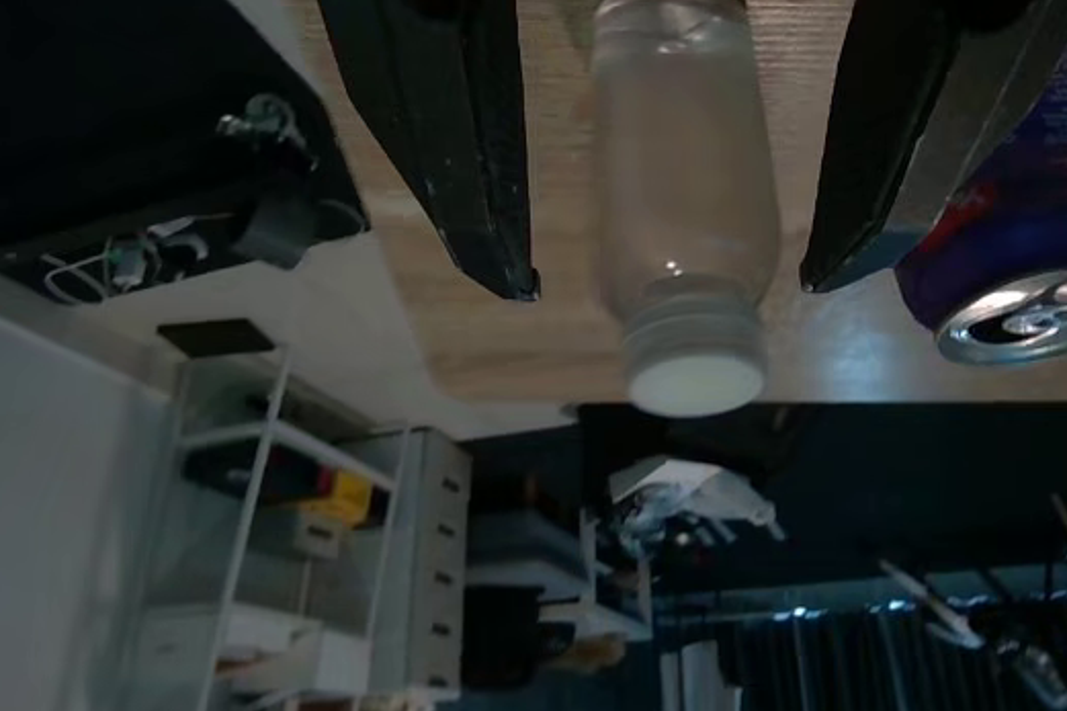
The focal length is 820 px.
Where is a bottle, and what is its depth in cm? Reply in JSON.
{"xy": [678, 183], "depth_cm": 16.8}
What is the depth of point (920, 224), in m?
0.084
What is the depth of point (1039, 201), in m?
0.179
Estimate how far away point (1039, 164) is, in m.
0.184
